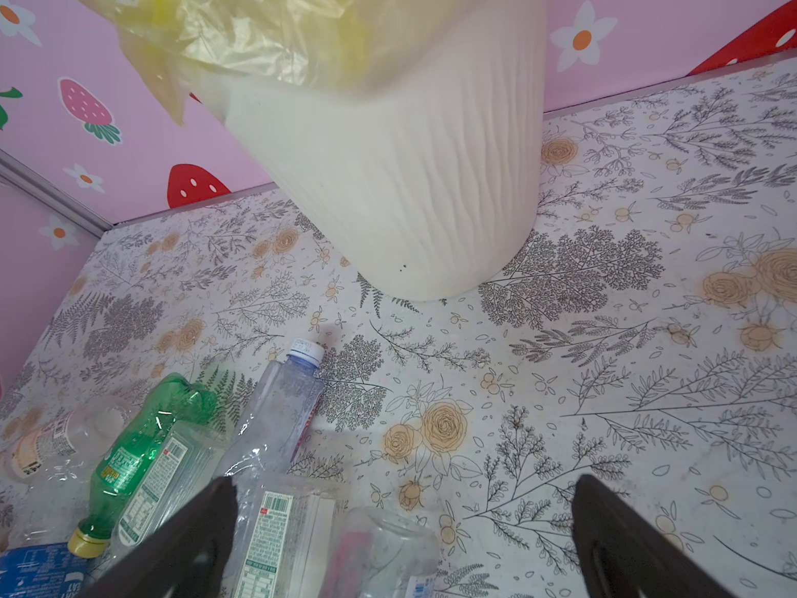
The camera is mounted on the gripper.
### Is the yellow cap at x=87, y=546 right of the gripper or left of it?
Left

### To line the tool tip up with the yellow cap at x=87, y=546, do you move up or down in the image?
Down

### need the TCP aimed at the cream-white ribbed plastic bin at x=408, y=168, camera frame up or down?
Up

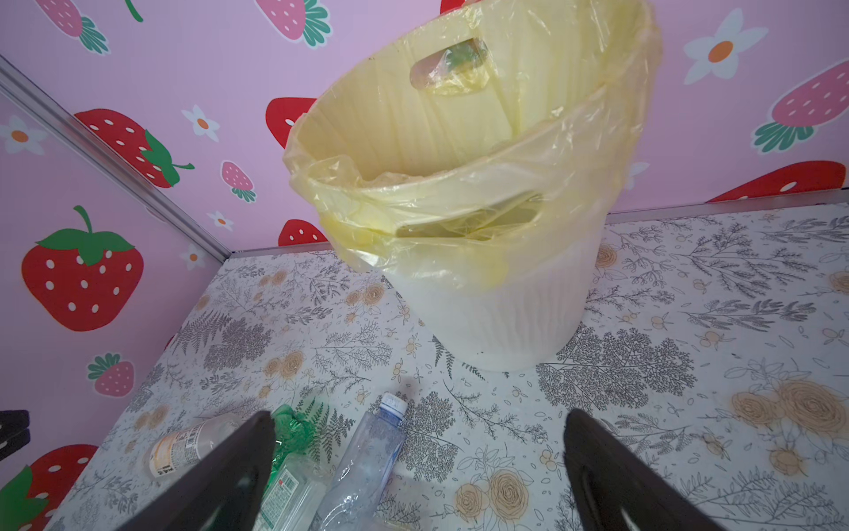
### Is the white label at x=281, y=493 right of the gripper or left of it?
Left

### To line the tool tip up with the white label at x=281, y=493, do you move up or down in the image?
Down

